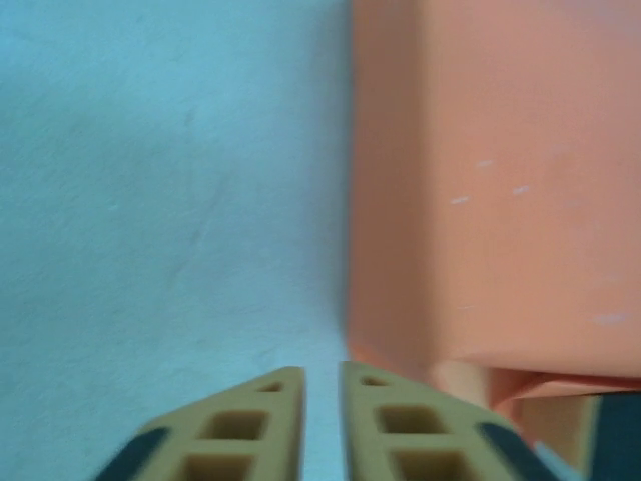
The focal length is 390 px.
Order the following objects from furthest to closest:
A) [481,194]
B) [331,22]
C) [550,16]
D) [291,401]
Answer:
[331,22] > [550,16] > [481,194] > [291,401]

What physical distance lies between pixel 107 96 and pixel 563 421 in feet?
0.82

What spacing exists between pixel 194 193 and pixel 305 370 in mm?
92

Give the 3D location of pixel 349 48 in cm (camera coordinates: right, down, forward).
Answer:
(1.9, -10.9, 22.3)

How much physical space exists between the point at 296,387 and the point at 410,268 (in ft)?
0.24

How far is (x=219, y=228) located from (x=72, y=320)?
0.218ft

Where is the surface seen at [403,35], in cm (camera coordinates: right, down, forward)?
(3.6, -8.3, 15.9)

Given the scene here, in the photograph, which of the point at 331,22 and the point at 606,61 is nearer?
the point at 606,61

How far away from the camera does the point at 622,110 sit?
164 mm

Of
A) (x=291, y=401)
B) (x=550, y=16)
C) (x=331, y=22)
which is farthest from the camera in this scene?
(x=331, y=22)

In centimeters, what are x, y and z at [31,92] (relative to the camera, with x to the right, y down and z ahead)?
(-11.8, -6.0, 15.9)

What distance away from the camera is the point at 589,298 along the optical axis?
0.457ft

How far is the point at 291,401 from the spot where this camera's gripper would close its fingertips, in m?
0.02

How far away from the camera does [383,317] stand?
0.508 ft

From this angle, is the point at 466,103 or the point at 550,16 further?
the point at 550,16

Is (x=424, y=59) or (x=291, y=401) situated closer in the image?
(x=291, y=401)

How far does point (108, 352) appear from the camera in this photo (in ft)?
0.48

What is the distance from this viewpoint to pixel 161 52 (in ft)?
0.60

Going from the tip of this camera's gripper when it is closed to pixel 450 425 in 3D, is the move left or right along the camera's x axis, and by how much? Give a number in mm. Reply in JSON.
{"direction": "right", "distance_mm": 21}

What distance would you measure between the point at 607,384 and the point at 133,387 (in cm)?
18.7

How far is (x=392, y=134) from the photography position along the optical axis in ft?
0.53

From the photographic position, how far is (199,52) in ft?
0.62

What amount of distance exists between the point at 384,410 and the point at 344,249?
0.12m

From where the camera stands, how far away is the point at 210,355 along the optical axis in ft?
0.53

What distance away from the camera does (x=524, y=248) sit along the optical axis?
0.14 metres

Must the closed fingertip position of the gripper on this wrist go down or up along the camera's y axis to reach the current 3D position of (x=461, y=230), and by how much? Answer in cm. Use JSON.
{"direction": "up", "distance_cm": 3.7}

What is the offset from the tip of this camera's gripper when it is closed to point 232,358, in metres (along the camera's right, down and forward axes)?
(-0.036, 0.016, 0.069)
